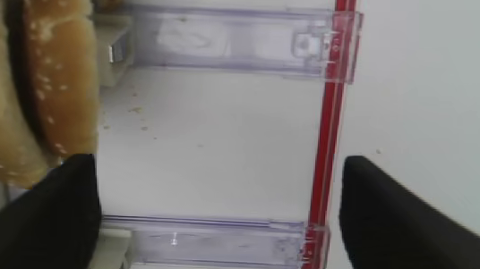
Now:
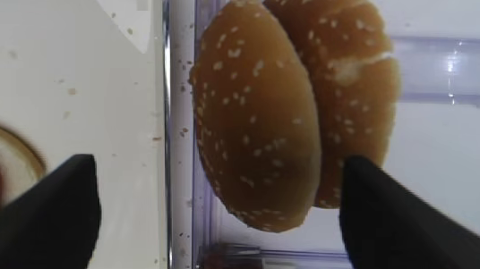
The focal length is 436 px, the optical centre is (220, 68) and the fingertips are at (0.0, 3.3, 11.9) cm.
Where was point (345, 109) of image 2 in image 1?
[43, 67]
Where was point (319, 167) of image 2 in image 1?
[21, 122]
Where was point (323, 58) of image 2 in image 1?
[30, 19]
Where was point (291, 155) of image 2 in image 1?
out of view
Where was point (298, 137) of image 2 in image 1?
out of view
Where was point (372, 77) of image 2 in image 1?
[64, 36]
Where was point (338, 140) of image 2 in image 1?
[42, 97]
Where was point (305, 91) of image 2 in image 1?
out of view
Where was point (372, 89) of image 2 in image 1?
[64, 48]
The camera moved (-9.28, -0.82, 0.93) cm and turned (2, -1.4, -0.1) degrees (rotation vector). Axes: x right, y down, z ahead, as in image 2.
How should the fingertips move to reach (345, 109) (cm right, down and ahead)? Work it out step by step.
Same point in image 1: (43, 67)
Lens distortion: small
With the camera's turn undone = (43, 67) rotated by (-2, 1.4, 0.1) degrees = (55, 82)
Parallax in x = 55 - 345 = -290 px
Pixels from centre = 55 - 220 = -165 px
Depth = (focal length * move right - pixels from centre * move ahead) / parallax = (436 * (-9.28) - (-165) * 0.93) / (-290) = (-4046.08 - (-153.45)) / (-290) = -3892.63 / (-290) = 13.4 cm
Right of the camera = (x - centre x) * depth / focal length = (345 - 220) * 13.4 / 436 = 3.8 cm
Down from the camera = (y - centre y) * depth / focal length = (109 - 68) * 13.4 / 436 = 1.3 cm
Offset = (right, down, depth) - fingertips = (3.8, 1.3, 13.4) - (0.0, 3.3, 11.9) = (3.8, -2.0, 1.5) cm
Would the fingertips close on that exact spot? no
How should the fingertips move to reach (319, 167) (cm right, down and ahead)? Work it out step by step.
Same point in image 1: (21, 122)
Lens distortion: small
With the camera's turn undone = (21, 122) rotated by (-2, 1.4, 0.1) degrees = (33, 137)
Parallax in x = 33 - 319 = -286 px
Pixels from centre = 33 - 220 = -187 px
Depth = (focal length * move right - pixels from centre * move ahead) / parallax = (436 * (-9.28) - (-187) * 0.93) / (-286) = (-4046.08 - (-173.91)) / (-286) = -3872.17 / (-286) = 13.5 cm
Right of the camera = (x - centre x) * depth / focal length = (319 - 220) * 13.5 / 436 = 3.1 cm
Down from the camera = (y - centre y) * depth / focal length = (167 - 68) * 13.5 / 436 = 3.1 cm
Offset = (right, down, depth) - fingertips = (3.1, 3.1, 13.5) - (0.0, 3.3, 11.9) = (3.1, -0.2, 1.6) cm
Would the fingertips close on that exact spot? no
